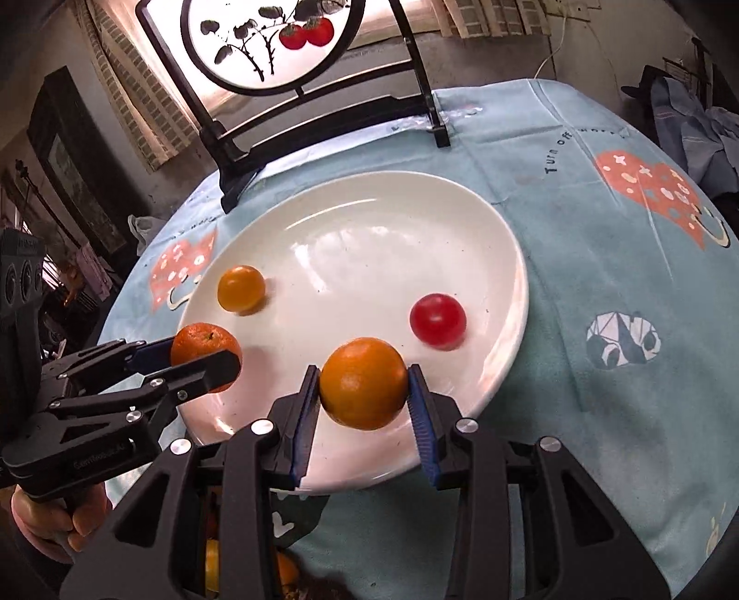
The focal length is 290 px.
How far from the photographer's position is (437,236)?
0.670ft

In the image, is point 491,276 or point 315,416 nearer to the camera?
point 315,416

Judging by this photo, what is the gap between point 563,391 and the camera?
0.115 m

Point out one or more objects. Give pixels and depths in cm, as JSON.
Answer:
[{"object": "smooth orange fruit", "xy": [363, 382], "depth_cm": 10.2}, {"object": "black-framed decorative screen", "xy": [296, 83], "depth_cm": 30.8}, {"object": "red cherry tomato", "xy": [438, 320], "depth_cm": 14.0}, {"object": "yellow tomato", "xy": [241, 289], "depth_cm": 20.5}, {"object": "white plate", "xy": [370, 222], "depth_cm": 23.9}, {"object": "rough mandarin", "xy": [203, 344], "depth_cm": 14.5}]

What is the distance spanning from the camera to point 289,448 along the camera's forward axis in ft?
0.235

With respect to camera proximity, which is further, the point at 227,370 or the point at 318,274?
the point at 318,274

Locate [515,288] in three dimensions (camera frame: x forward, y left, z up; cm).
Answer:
(13.3, -7.7, 0.7)

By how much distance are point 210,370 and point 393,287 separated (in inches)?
4.99

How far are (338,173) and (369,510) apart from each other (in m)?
0.340

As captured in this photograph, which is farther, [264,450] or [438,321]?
[438,321]

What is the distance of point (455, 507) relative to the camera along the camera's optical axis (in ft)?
0.344

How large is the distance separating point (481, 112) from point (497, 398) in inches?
16.14

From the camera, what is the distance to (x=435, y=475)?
65mm

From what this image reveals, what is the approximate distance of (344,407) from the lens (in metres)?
0.103

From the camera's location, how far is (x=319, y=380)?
0.374 ft

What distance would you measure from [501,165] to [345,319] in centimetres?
20.9

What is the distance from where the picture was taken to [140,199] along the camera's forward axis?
3.846 feet

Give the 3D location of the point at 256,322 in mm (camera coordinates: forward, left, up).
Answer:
(217, 88, -17)
